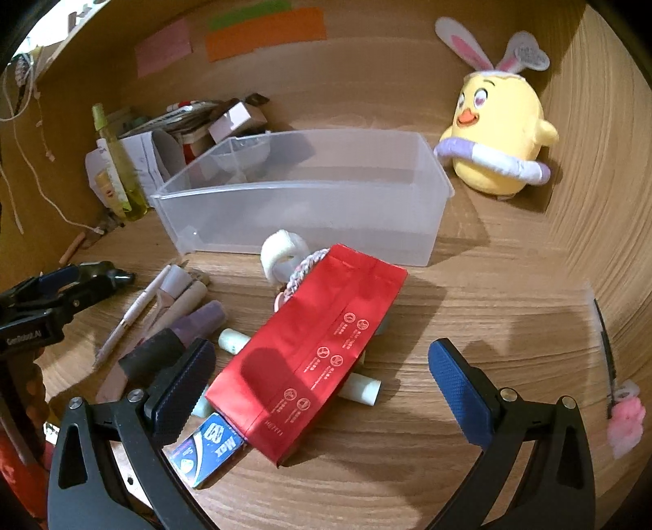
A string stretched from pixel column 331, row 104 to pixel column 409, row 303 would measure 34.4cm.
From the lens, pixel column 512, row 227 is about 23.3cm away.
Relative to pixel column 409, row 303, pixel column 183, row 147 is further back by 13.9cm.
